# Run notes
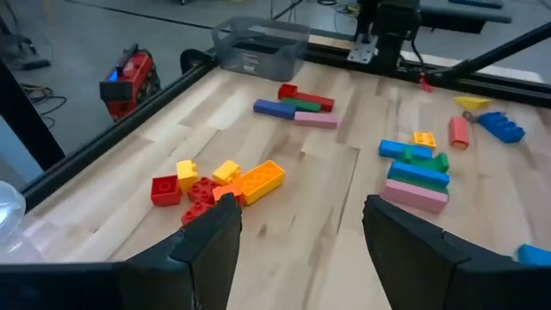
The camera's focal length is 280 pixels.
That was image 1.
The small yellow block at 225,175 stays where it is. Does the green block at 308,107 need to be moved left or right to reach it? left
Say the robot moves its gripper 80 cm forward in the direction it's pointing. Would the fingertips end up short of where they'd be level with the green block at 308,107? No
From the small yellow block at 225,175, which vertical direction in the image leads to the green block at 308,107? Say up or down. up
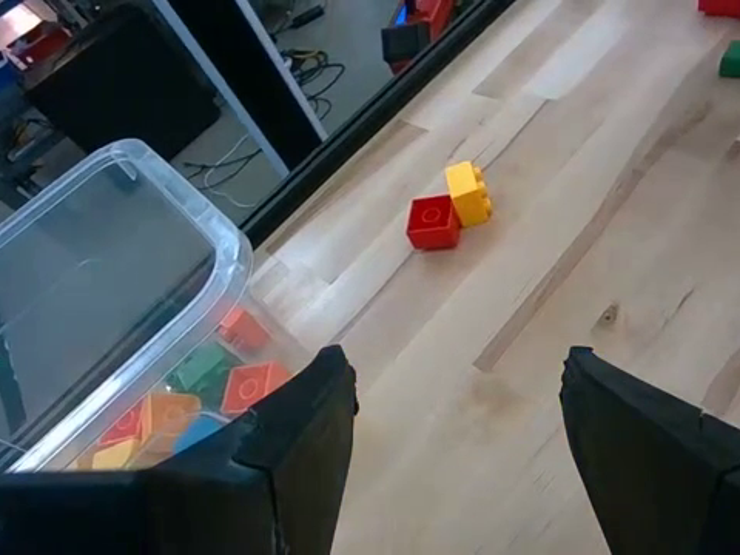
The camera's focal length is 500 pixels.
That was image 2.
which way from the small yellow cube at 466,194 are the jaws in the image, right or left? left
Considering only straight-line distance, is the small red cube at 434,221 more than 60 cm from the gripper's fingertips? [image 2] No
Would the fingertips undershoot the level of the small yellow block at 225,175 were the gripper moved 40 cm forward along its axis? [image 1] No
